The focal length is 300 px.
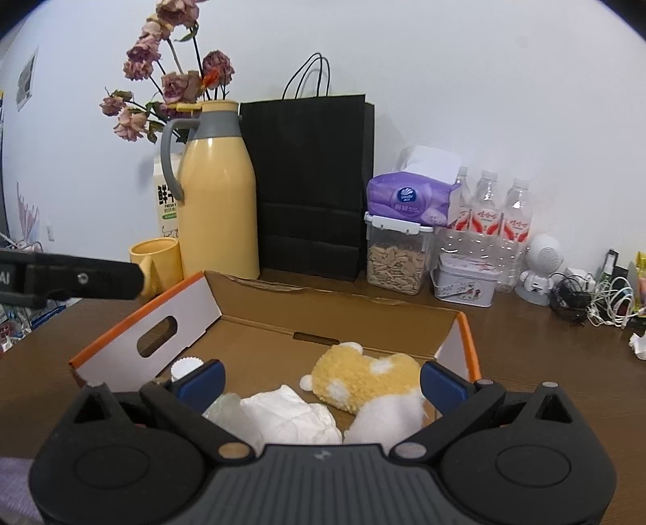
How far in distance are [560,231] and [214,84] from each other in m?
0.697

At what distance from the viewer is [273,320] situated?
0.381m

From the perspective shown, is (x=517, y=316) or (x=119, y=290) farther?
(x=517, y=316)

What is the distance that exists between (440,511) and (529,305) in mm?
572

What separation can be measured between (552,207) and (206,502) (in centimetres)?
67.1

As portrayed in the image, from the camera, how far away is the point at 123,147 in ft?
2.349

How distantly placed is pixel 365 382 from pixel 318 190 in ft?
1.192

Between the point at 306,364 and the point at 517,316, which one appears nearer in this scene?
the point at 306,364

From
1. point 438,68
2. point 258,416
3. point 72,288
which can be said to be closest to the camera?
point 72,288

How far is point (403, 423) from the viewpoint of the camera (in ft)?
0.660

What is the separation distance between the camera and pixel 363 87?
1.603 ft

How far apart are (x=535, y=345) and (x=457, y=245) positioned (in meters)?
0.236

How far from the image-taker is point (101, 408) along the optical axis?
65 millimetres

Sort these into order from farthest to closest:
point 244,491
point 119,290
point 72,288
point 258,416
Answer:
point 258,416
point 119,290
point 72,288
point 244,491

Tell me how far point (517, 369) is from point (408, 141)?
1.445 ft

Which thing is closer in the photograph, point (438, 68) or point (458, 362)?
point (458, 362)

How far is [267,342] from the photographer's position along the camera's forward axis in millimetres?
362

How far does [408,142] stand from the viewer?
51.2 centimetres

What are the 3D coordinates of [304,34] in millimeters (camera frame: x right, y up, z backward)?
(-44, 547, -462)

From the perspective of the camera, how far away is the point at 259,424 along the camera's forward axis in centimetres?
23.6

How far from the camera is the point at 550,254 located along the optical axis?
17.62 inches

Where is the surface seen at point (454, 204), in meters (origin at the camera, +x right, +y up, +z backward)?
(0.203, 0.137, -0.429)

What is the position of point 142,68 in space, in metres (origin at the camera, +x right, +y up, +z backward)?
(-0.371, 0.453, -0.397)
